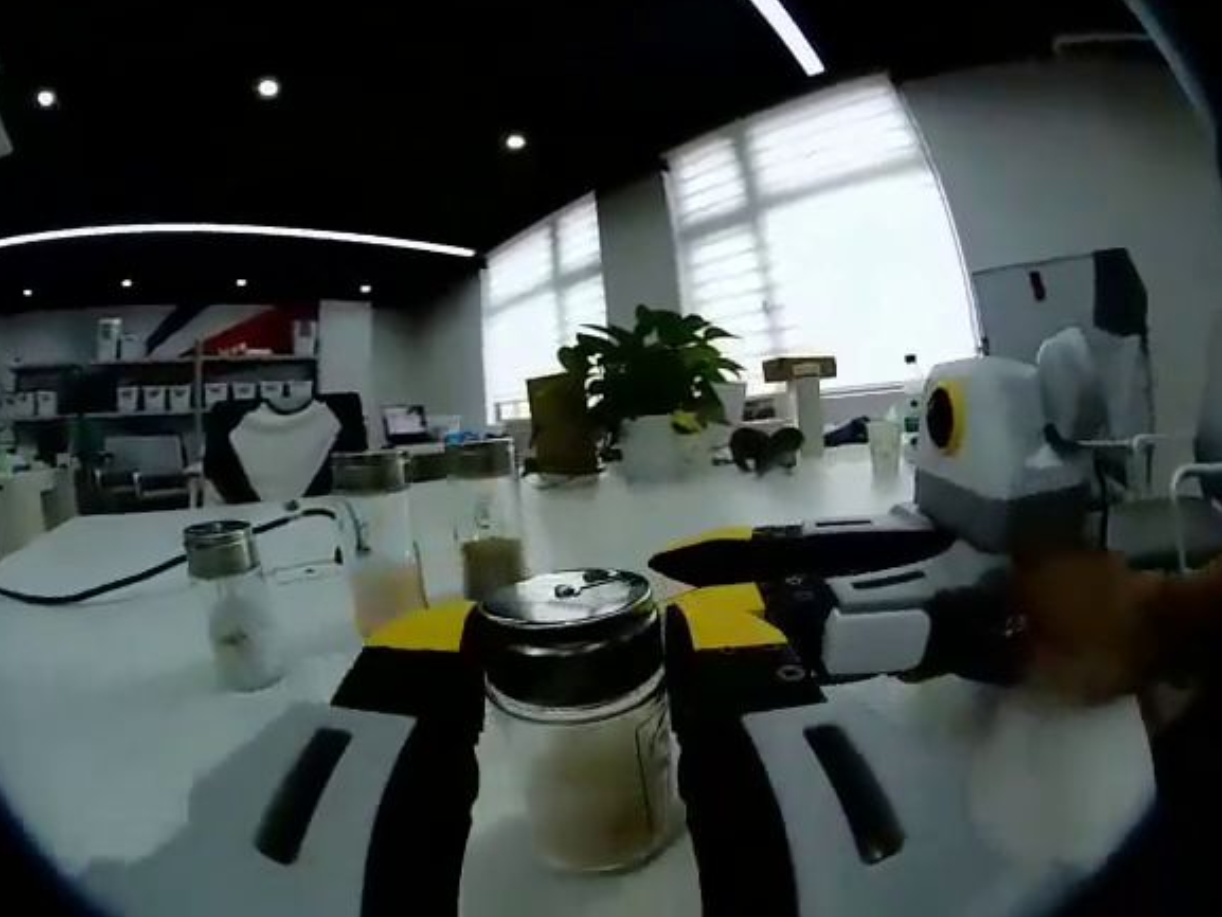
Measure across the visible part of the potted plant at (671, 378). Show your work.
True size ≈ 29.8 cm
Edges: (593, 420), (721, 353)
Size in the image = √((721 − 593)² + (420 − 353)²) = 144 px
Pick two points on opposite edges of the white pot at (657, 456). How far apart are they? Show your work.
True size ≈ 14.3 cm
Edges: (621, 448), (691, 448)
Size in the image = 691 − 621 = 70 px
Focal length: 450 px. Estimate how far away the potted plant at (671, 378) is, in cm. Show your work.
Depth = focal length × true size ÷ size in the image = 450 × 29.8 ÷ 144 = 93.1 cm
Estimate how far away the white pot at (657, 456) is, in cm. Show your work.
Depth = focal length × true size ÷ size in the image = 450 × 14.3 ÷ 70 = 91.9 cm
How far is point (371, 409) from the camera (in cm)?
472.0
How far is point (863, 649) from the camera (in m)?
0.090
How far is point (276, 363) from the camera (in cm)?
407.7
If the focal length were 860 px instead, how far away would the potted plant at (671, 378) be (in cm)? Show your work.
Depth = focal length × true size ÷ size in the image = 860 × 29.8 ÷ 144 = 178.0 cm
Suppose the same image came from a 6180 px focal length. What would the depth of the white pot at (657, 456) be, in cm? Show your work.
Depth = focal length × true size ÷ size in the image = 6180 × 14.3 ÷ 70 = 1262.5 cm
